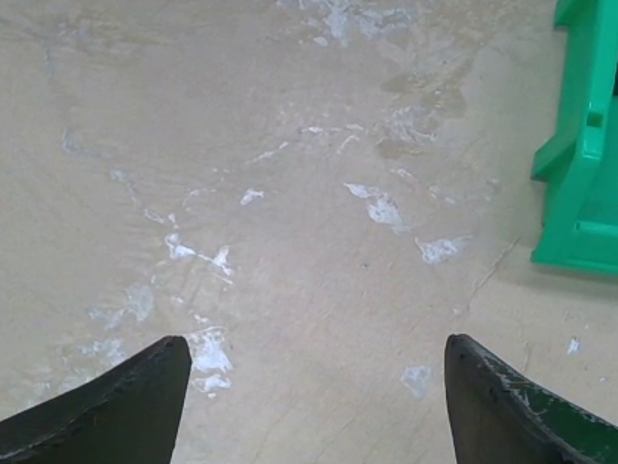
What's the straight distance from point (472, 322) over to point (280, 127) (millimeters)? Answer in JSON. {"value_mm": 150}
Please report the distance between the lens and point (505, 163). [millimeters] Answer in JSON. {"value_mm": 317}
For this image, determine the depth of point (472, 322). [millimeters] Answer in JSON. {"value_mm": 305}
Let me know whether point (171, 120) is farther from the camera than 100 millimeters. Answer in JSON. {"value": true}
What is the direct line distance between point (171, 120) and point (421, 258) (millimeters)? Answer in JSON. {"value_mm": 160}
